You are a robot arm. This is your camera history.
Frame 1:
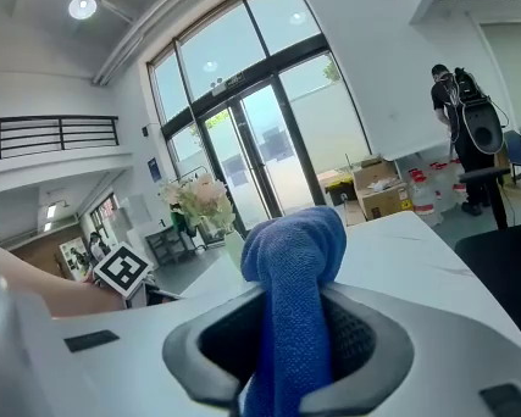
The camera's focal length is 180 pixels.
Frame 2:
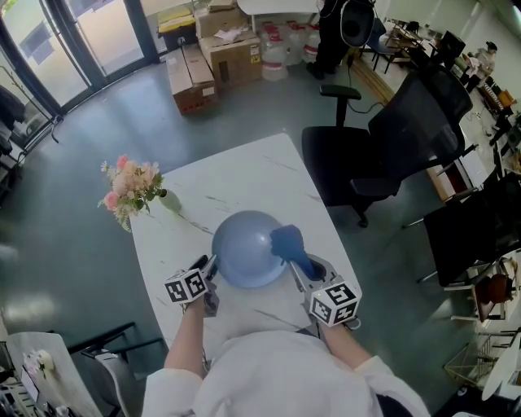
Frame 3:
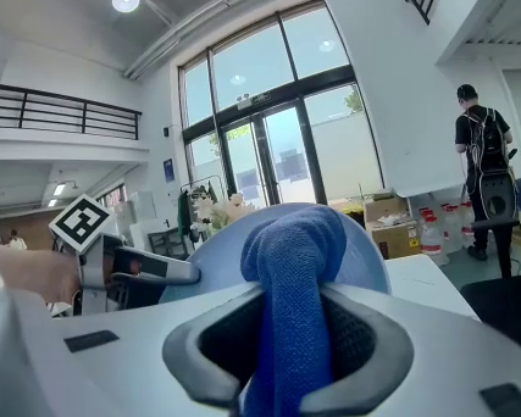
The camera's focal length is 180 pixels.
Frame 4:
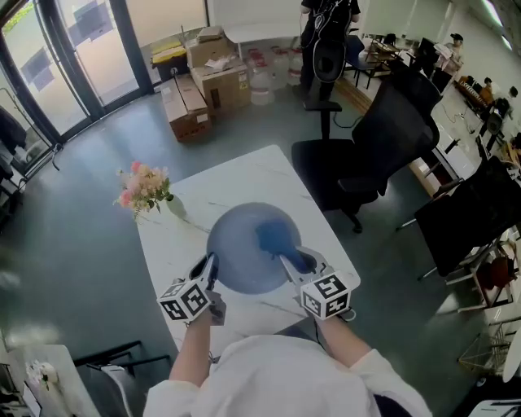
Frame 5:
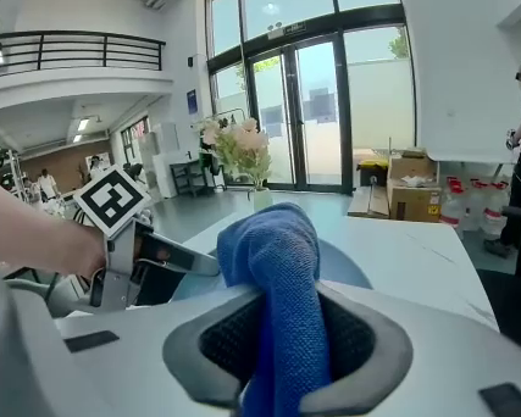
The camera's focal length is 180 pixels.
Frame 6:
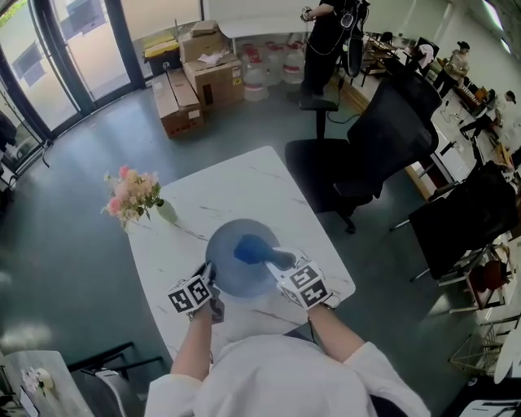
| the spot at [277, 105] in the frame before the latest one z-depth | 8.9 feet. |
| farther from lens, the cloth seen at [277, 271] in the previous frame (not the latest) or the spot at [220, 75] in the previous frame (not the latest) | The spot at [220, 75] in the previous frame (not the latest). |
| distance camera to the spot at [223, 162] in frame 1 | 10.7 feet. |
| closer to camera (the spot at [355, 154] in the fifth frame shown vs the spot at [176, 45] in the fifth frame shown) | The spot at [355, 154] in the fifth frame shown. |
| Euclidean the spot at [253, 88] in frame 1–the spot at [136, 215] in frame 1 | 11.8 feet. |
